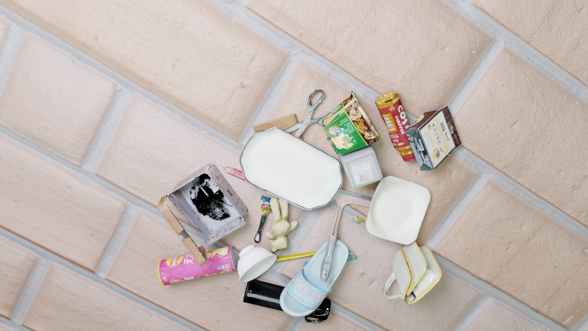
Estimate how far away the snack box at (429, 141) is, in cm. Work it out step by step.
Opposite edges: (424, 113), (442, 161)
Actual size parallel to the image plane ≈ 12.6 cm
Apparent size = √((442 - 424)² + (161 - 113)²) = 51 px
Focal length ≈ 420 px
Distance from the camera = focal length × actual size / apparent size = 420 × 12.6 / 51 = 103.8 cm
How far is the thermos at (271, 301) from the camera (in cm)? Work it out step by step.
Opposite edges: (245, 291), (329, 314)
Actual size parallel to the image plane ≈ 24.9 cm
Apparent size = √((329 - 245)² + (314 - 291)²) = 87 px
Distance from the camera = focal length × actual size / apparent size = 420 × 24.9 / 87 = 120.2 cm
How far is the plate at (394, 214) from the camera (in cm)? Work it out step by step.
Opposite edges: (408, 180), (386, 240)
Actual size parallel to the image plane ≈ 16.5 cm
Apparent size = √((408 - 386)² + (240 - 180)²) = 64 px
Distance from the camera = focal length × actual size / apparent size = 420 × 16.5 / 64 = 108.3 cm
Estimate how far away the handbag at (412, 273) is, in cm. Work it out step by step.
Opposite edges: (426, 245), (406, 303)
Actual size parallel to the image plane ≈ 16.0 cm
Apparent size = √((426 - 406)² + (303 - 245)²) = 61 px
Distance from the camera = focal length × actual size / apparent size = 420 × 16.0 / 61 = 110.2 cm
